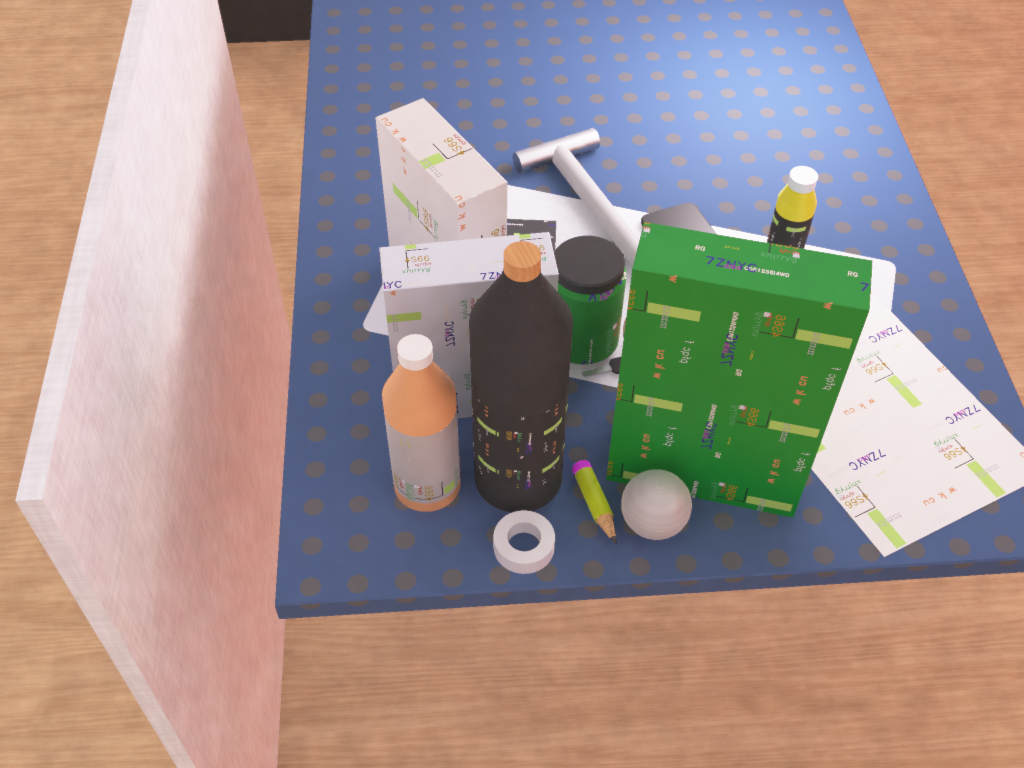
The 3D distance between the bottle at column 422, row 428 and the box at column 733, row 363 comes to 27.7 centimeters.
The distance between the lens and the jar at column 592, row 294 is 115.3 centimeters.
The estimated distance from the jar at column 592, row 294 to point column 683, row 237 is 22.8 centimeters.
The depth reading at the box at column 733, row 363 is 97.0 centimeters.
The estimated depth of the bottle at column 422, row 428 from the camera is 101.7 centimeters.
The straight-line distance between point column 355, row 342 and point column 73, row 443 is 36.9 centimeters.
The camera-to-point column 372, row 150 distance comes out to 146.2 centimeters.
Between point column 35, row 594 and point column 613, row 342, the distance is 134.5 centimeters.
